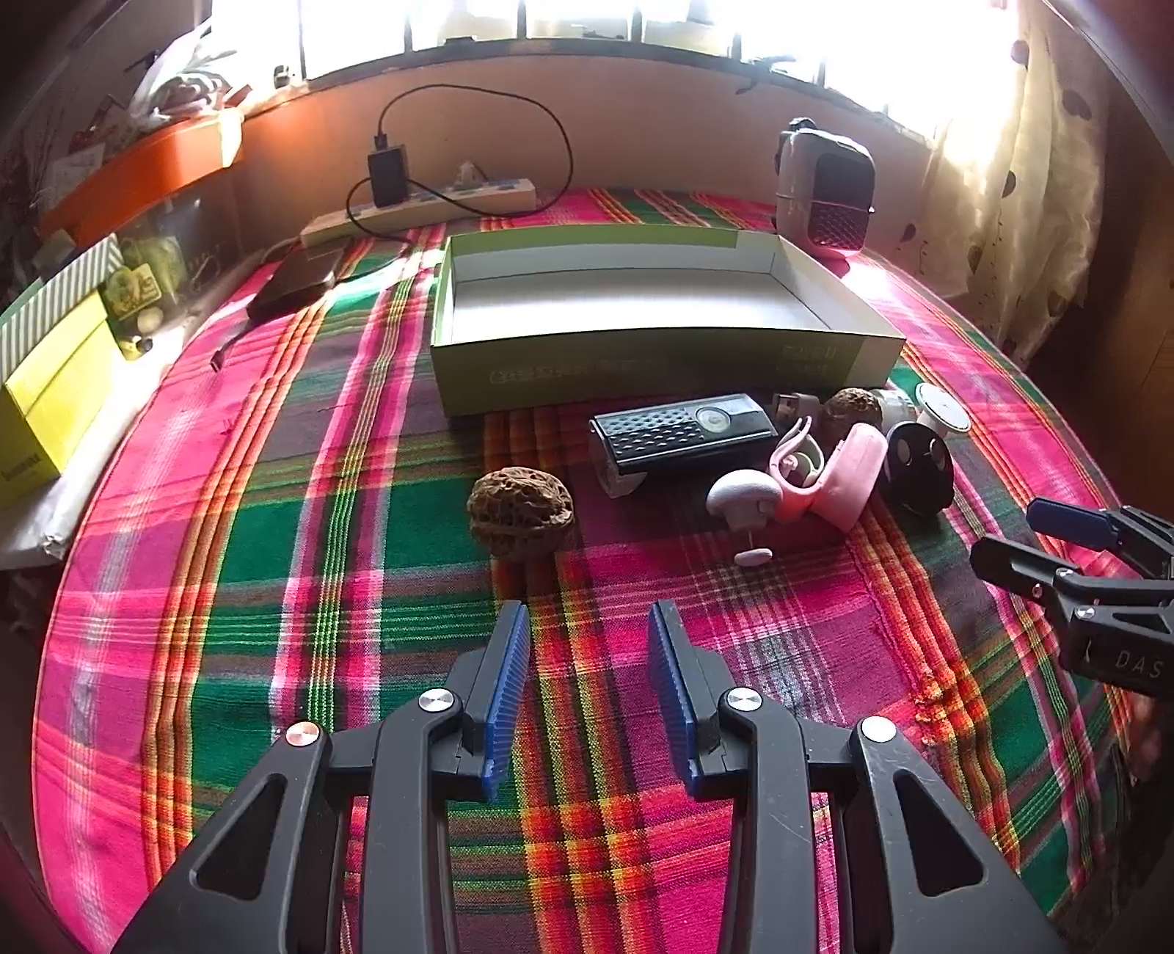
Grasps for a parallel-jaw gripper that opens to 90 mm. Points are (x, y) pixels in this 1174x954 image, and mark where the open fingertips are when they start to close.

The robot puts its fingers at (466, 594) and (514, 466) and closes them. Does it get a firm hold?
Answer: Yes

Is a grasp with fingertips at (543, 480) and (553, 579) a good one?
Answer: Yes

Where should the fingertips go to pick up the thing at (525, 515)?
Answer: [[542, 454], [579, 611]]

